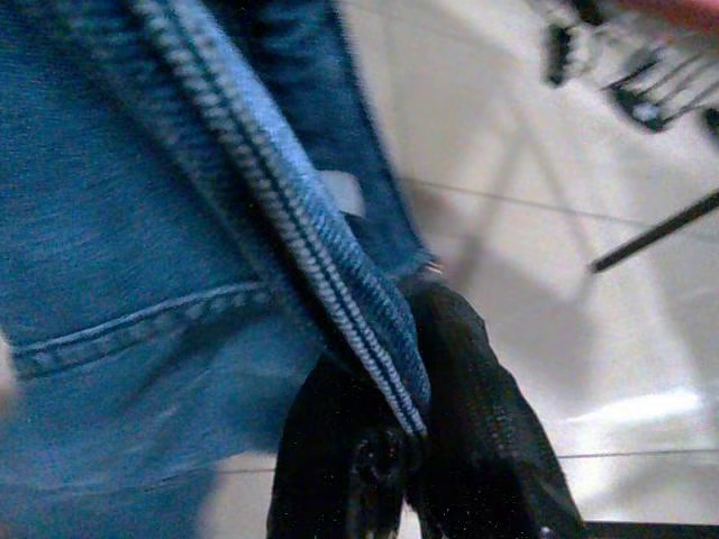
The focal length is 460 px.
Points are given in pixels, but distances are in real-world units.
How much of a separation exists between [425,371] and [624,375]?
1044mm

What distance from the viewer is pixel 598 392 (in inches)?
34.91

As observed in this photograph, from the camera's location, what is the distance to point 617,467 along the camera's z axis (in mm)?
829

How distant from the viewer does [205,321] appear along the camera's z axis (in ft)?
0.34

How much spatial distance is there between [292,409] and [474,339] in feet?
0.10

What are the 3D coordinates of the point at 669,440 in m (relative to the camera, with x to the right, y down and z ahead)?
(0.631, 0.364, 0.890)

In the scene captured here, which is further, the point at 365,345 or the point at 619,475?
the point at 619,475

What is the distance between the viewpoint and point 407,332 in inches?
2.42

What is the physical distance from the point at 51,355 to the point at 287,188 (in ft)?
0.31

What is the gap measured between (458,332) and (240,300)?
48mm

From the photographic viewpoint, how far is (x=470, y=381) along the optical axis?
0.06m

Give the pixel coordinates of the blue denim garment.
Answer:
(169, 225)

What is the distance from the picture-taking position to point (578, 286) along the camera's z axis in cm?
99.0

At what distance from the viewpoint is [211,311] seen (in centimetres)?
10.0

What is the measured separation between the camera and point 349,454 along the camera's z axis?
5.7cm

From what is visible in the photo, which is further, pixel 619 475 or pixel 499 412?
pixel 619 475

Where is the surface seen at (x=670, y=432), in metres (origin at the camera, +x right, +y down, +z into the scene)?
(0.639, 0.351, 0.898)
